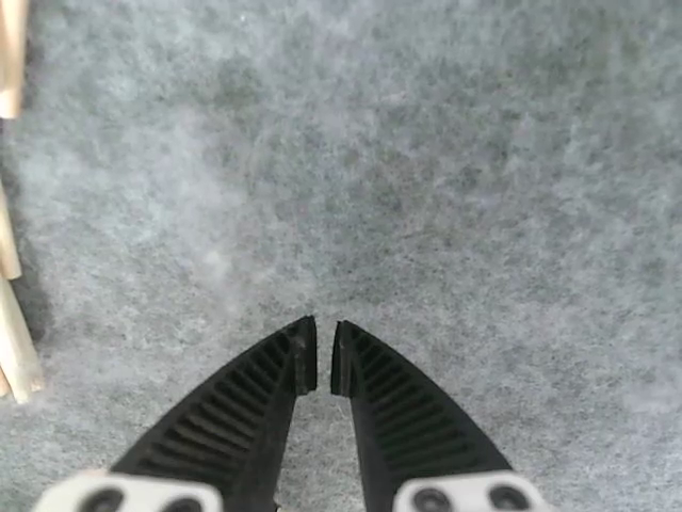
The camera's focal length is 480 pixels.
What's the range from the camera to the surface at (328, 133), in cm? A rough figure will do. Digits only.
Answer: 12
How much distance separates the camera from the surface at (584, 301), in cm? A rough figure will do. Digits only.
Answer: 14
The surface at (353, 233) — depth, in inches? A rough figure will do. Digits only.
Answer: 5
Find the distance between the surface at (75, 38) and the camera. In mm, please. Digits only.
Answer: 112
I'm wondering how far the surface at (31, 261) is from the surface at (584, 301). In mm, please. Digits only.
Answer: 156
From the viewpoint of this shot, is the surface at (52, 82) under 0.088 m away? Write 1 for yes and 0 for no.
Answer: 0
